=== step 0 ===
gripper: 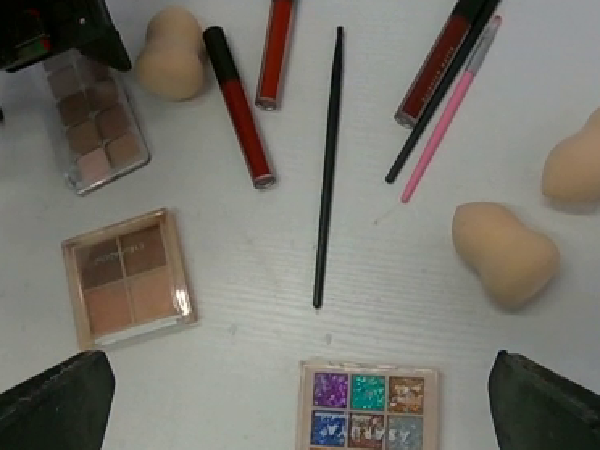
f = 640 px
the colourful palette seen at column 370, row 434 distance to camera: 30.9 centimetres.
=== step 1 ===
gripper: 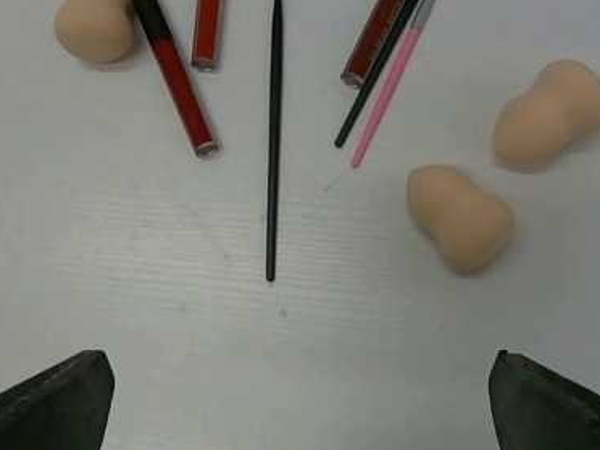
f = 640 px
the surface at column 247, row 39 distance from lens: 35.0 centimetres.
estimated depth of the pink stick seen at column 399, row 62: 33.8 centimetres.
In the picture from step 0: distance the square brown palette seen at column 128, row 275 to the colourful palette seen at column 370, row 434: 16.0 centimetres.
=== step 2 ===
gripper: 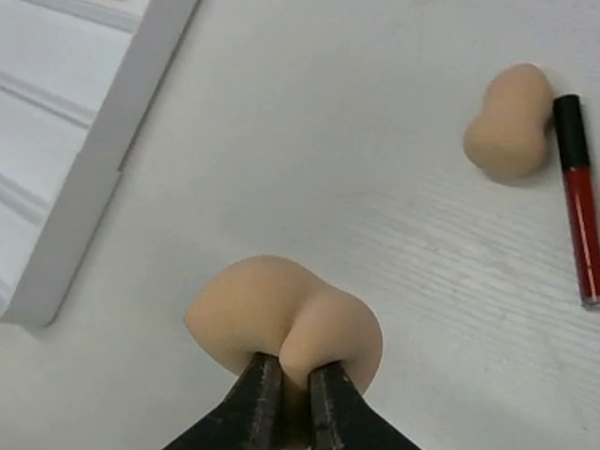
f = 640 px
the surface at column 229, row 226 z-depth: 40.5 centimetres.
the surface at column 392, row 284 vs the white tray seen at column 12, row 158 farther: The white tray seen at column 12, row 158.
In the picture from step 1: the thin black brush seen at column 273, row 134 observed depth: 33.7 centimetres.
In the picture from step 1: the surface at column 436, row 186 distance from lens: 30.2 centimetres.
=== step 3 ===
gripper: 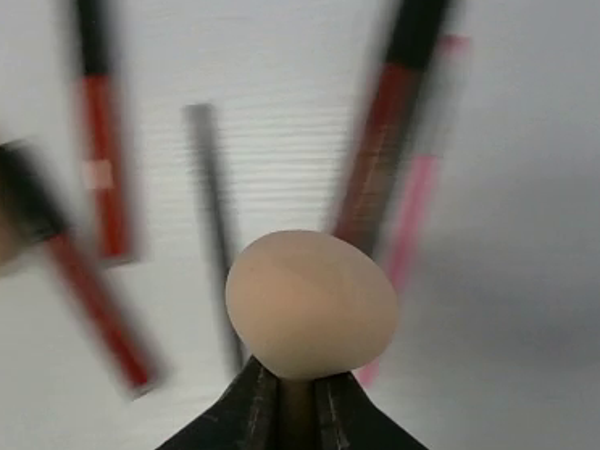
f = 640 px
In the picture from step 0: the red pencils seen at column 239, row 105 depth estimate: 36.6 centimetres.
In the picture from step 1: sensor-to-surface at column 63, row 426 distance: 11.9 centimetres.
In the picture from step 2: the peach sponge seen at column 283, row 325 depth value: 13.6 centimetres.
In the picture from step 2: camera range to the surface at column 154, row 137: 45.8 centimetres.
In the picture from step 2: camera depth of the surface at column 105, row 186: 45.5 centimetres.
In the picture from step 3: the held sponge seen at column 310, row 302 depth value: 11.8 centimetres.
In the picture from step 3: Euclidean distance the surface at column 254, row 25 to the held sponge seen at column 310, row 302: 13.2 centimetres.
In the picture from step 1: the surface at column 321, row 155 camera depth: 33.5 centimetres.
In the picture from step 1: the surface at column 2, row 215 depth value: 34.3 centimetres.
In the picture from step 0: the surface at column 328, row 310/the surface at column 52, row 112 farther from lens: The surface at column 52, row 112.
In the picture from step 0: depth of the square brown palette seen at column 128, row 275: 35.7 centimetres.
